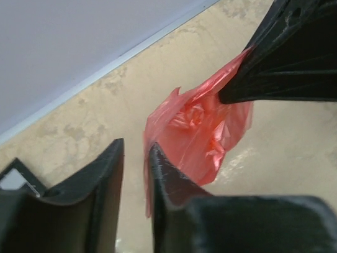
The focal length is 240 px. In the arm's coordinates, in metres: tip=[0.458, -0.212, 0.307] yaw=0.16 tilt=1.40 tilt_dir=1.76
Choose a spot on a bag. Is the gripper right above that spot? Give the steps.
Bag: at (195, 135)
Where the gripper would land: (168, 213)
Gap right in the picture ≈ 0.038 m
Gap up in the picture ≈ 0.017 m
Picture right, in the arm's axes = (cos(yaw), sin(yaw)) = (cos(0.16), sin(0.16)) = (0.987, 0.159)
Picture up, in the arm's axes = (-sin(yaw), cos(yaw)) = (-0.159, 0.987)
Move = gap right × picture right + gap up × picture up = 0.038 × (0.987, 0.159) + 0.017 × (-0.159, 0.987) = (0.035, 0.023) m
New position = tip + move = (0.458, -0.212) + (0.035, 0.023) = (0.493, -0.189) m
Distance to move = √(0.035² + 0.023²) = 0.042 m
Lined up (within 0.02 m)? 0.042 ≥ 0.02, so no
